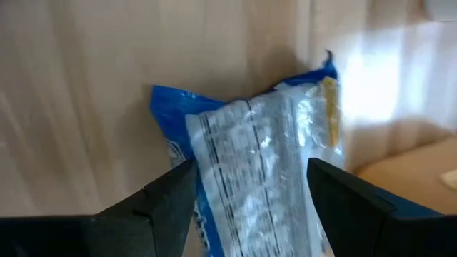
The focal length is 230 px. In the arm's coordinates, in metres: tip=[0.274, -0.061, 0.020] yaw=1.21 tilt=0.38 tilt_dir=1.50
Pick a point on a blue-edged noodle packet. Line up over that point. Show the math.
Blue-edged noodle packet: pixel (264, 150)
Where the gripper would land: (245, 159)
Offset right in the picture ≈ 0.011 m
Offset up in the picture ≈ 0.003 m
Picture right, in the arm's axes = (cos(yaw), sin(yaw)) = (cos(1.21), sin(1.21)) = (0.353, 0.936)
Picture up, in the arm's axes = (-sin(yaw), cos(yaw)) = (-0.936, 0.353)
Move = offset right × picture right + offset up × picture up = 0.011 × (0.353, 0.936) + 0.003 × (-0.936, 0.353) = (0.001, 0.011) m
Goal = tip + move = (0.274, -0.061) + (0.001, 0.011) = (0.275, -0.050) m
Length of the move = √(0.001² + 0.011²) = 0.011 m
Lined up before the move (within 0.02 m)? 0.011 < 0.02, so yes
